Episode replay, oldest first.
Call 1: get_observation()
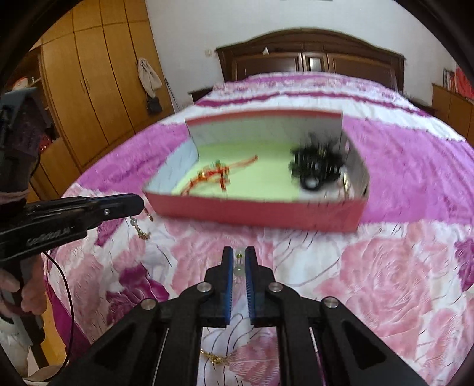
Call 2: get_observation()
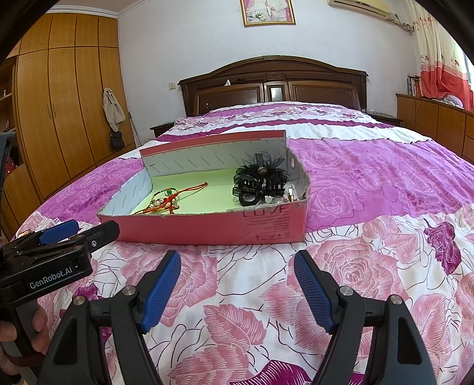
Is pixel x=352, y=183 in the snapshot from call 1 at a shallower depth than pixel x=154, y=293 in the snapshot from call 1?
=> No
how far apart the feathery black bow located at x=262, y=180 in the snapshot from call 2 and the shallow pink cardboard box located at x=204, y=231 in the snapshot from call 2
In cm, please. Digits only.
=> 11.0
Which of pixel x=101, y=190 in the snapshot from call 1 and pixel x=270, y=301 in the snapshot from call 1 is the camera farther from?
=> pixel x=101, y=190 in the snapshot from call 1
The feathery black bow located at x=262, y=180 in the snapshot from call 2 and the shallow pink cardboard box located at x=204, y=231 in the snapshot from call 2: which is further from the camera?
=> feathery black bow
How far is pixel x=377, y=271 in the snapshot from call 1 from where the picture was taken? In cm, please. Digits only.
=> 12.7
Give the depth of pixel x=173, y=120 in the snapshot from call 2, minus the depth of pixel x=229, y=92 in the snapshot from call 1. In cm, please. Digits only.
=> 100.9
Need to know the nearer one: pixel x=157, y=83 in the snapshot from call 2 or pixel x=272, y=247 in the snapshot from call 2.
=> pixel x=272, y=247 in the snapshot from call 2
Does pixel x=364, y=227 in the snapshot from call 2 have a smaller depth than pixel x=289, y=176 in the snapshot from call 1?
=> Yes
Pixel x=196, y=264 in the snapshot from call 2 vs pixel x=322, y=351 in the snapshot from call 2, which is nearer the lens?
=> pixel x=322, y=351 in the snapshot from call 2
